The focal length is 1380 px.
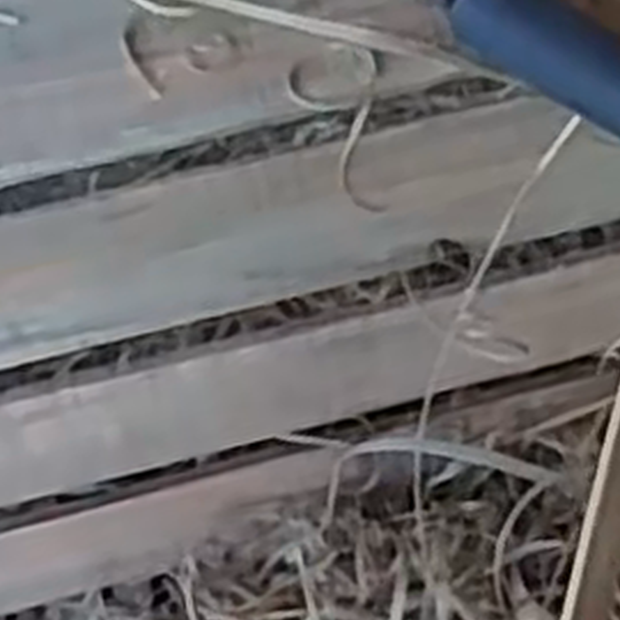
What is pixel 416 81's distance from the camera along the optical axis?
498mm

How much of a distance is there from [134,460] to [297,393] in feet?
0.294

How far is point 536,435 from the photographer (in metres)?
0.712

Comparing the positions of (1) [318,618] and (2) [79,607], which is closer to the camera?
(1) [318,618]

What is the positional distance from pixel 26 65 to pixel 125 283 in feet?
0.301

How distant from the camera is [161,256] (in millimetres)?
544

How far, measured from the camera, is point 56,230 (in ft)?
1.692

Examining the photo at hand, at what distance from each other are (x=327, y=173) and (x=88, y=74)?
0.096 meters

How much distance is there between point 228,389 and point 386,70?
0.186m

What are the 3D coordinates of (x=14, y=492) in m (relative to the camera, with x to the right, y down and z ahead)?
(-0.139, 0.086, 0.680)

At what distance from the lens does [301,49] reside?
1.663ft

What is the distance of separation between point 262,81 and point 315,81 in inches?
0.77

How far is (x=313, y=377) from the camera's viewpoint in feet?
2.077

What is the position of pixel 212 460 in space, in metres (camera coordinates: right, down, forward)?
(-0.050, 0.078, 0.737)

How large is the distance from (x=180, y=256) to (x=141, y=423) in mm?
119

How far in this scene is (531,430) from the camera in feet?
2.342

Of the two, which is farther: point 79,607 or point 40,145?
point 79,607

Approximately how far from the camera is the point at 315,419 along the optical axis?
2.191ft

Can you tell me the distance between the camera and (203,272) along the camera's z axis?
55.5cm

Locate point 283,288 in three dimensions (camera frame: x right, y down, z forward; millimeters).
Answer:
(-11, -9, 572)

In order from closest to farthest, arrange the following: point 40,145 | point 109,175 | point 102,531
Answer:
1. point 40,145
2. point 102,531
3. point 109,175

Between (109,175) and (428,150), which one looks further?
(109,175)

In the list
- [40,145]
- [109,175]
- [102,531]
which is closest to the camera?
[40,145]
